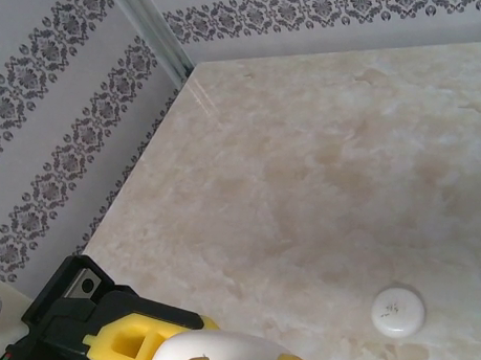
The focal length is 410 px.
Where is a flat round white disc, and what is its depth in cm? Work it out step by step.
Position in the image: (397, 311)
Edge pixels: (371, 312), (424, 312)
Size in the image = 424 - 371 = 53 px
Actual size: about 4.9 cm
Distance from the camera = focal length * actual size / size in the image = 410 * 4.9 / 53 = 37.9 cm
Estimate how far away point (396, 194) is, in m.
0.479
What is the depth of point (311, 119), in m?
0.601
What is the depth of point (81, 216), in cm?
74.5
